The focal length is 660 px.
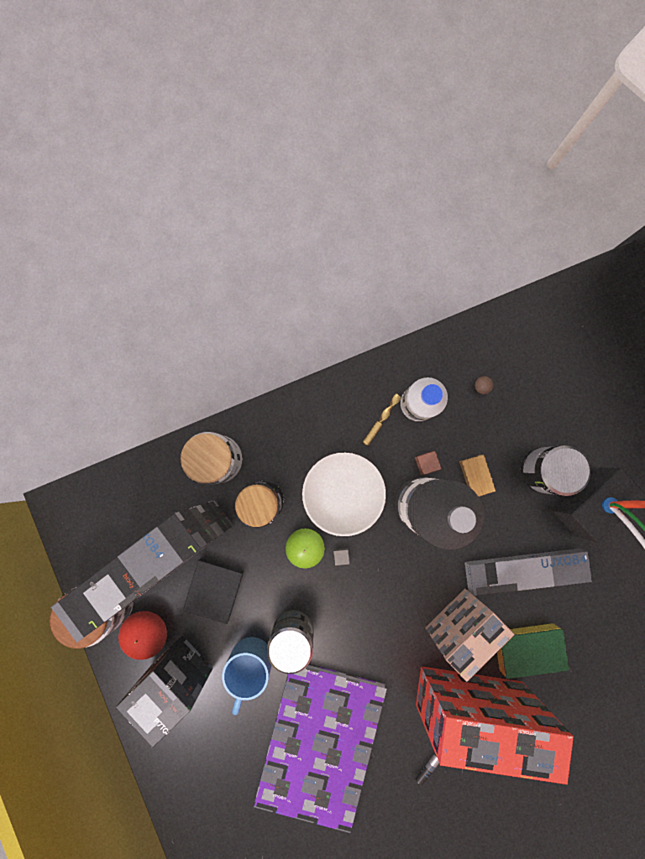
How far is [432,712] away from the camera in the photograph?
93.7cm

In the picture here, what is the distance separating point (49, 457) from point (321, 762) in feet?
3.79

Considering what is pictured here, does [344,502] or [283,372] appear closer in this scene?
[344,502]

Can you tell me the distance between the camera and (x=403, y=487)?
3.451 ft

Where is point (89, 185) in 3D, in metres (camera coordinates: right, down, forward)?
(-0.649, -0.679, 1.842)

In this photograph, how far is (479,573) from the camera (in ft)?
3.40

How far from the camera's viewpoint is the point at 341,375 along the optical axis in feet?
3.58

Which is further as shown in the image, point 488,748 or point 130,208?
point 130,208

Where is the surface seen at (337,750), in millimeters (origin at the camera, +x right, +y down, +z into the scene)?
(23, 503, 1036)

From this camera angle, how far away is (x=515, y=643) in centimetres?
102.8

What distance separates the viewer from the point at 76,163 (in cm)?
184.5

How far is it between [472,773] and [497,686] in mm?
163

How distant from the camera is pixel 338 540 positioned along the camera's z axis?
3.532ft

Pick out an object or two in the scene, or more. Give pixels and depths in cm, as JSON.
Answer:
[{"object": "box", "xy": [165, 691], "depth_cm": 87.9}]

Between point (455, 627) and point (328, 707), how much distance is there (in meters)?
0.25

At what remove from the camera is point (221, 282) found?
5.998 feet

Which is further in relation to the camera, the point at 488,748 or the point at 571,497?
the point at 571,497

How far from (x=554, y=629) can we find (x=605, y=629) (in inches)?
4.00
